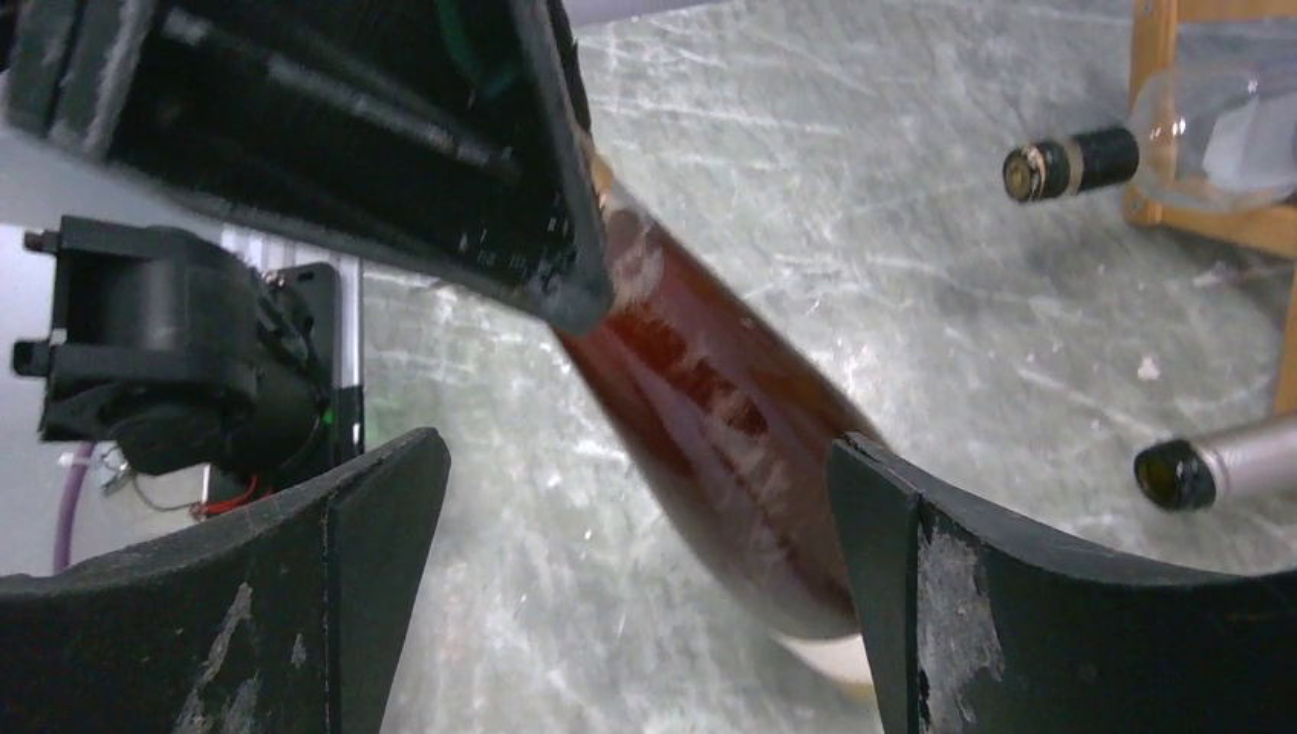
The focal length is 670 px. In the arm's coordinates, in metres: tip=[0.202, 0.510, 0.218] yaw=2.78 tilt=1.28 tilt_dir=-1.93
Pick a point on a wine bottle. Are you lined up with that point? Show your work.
Wine bottle: pixel (727, 413)
Going straight down, the gripper lands at: (635, 449)
Gap right in the picture ~ 0.020 m
Gap up in the picture ~ 0.006 m
Picture right, in the arm's axes = (cos(yaw), sin(yaw)) = (cos(2.78), sin(2.78)) = (-0.935, 0.354)
Picture up, in the arm's axes = (-sin(yaw), cos(yaw)) = (-0.354, -0.935)
Move = gap right * picture right + gap up * picture up = 0.020 * (-0.935, 0.354) + 0.006 * (-0.354, -0.935) = (-0.021, 0.001) m
Target = tip + move = (0.202, 0.510) + (-0.021, 0.001) = (0.181, 0.511) m
Length of the move = sqrt((-0.021)**2 + 0.001**2) = 0.021 m
Lined up (within 0.02 m)? 0.021 >= 0.02, so no
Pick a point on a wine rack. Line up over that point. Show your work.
Wine rack: pixel (1262, 230)
Going straight down, the gripper lands at: (635, 449)
Gap right in the picture ~ 0.292 m
Gap up in the picture ~ 0.144 m
Picture right, in the arm's axes = (cos(yaw), sin(yaw)) = (cos(2.78), sin(2.78)) = (-0.935, 0.354)
Picture up, in the arm's axes = (-sin(yaw), cos(yaw)) = (-0.354, -0.935)
Move = gap right * picture right + gap up * picture up = 0.292 * (-0.935, 0.354) + 0.144 * (-0.354, -0.935) = (-0.324, -0.031) m
Target = tip + move = (0.202, 0.510) + (-0.324, -0.031) = (-0.122, 0.479) m
Length of the move = sqrt((-0.324)**2 + (-0.031)**2) = 0.325 m
Already lined up (within 0.02 m)? 0.325 >= 0.02, so no
